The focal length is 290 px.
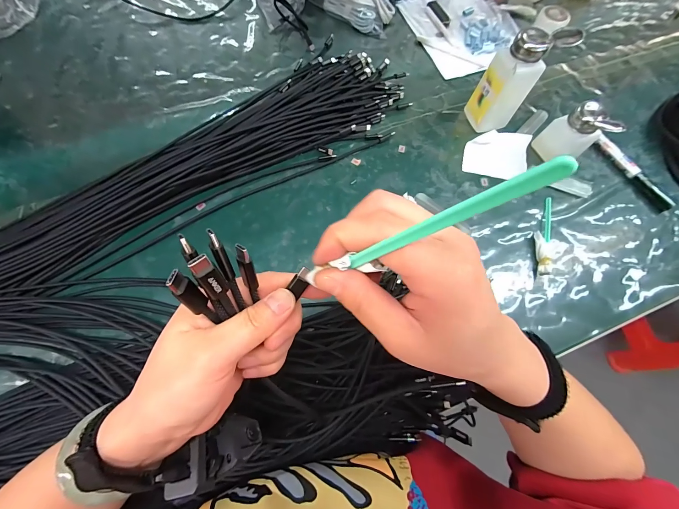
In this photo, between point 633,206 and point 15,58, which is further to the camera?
point 15,58

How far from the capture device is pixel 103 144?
431 millimetres

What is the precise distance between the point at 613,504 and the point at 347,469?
176 millimetres

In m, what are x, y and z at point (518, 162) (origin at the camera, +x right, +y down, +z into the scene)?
(0.263, -0.135, 0.422)

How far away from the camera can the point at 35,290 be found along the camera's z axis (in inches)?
13.35

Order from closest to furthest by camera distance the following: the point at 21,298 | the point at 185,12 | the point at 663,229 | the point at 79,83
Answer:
the point at 21,298 → the point at 663,229 → the point at 79,83 → the point at 185,12

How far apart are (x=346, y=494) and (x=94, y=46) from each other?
0.741 meters

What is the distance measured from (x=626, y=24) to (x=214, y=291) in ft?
2.953

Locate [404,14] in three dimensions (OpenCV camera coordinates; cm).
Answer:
(12.4, -45.5, 54.4)

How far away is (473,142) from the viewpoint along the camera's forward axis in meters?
0.438

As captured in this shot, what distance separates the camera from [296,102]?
436 mm

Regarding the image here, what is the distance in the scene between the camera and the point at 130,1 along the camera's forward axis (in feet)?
1.773

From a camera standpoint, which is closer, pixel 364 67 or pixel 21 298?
pixel 21 298

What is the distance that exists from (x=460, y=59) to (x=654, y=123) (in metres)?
0.335

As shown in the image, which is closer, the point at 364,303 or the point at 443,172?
the point at 364,303

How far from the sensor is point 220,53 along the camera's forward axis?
49.6cm

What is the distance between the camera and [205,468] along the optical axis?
0.600 feet

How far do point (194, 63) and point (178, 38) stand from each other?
0.221 feet

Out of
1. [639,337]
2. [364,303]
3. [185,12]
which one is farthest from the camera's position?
[639,337]

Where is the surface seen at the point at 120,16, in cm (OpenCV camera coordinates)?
(-40.1, -43.6, 52.5)

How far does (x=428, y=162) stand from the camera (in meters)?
0.428

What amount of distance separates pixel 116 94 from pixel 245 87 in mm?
203

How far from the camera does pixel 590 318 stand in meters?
0.355
